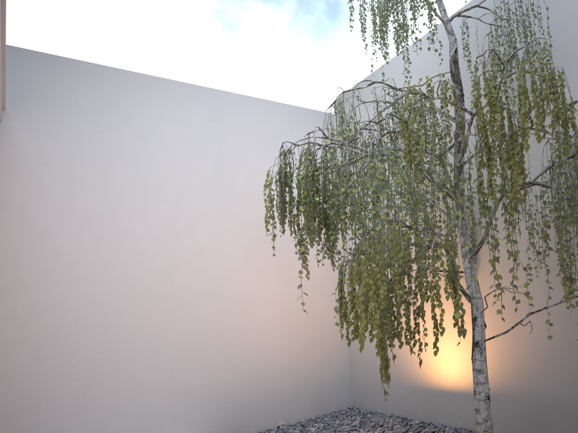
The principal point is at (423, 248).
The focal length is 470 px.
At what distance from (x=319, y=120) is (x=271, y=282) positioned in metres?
1.85

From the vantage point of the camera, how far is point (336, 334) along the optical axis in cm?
500

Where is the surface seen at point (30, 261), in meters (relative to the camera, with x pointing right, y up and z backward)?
(-2.84, -0.09, -3.45)

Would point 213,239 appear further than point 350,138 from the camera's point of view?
Yes

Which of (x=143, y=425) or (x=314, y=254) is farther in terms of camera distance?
(x=314, y=254)

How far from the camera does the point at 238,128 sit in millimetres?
4597

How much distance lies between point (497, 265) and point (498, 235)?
0.22m

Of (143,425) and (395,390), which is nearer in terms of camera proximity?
(143,425)

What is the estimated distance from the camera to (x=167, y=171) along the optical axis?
4.13 meters

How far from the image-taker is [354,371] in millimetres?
4994

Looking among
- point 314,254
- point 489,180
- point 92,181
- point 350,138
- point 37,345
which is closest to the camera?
point 489,180

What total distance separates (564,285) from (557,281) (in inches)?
35.9

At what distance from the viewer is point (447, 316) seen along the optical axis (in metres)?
3.95

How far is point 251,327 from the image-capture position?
4.43 metres

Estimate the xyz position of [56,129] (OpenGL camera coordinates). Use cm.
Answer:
(-283, 91, -365)

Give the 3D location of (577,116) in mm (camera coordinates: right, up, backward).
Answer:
(987, 852, -3070)

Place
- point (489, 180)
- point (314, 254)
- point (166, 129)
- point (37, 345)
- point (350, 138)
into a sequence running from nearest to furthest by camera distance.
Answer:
point (489, 180)
point (350, 138)
point (37, 345)
point (166, 129)
point (314, 254)

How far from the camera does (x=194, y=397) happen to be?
4.03 meters

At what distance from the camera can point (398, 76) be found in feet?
14.7

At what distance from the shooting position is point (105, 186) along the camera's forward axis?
150 inches

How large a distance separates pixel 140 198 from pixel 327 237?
2.19m

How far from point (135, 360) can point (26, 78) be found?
2.30 m

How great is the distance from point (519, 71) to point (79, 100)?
143 inches
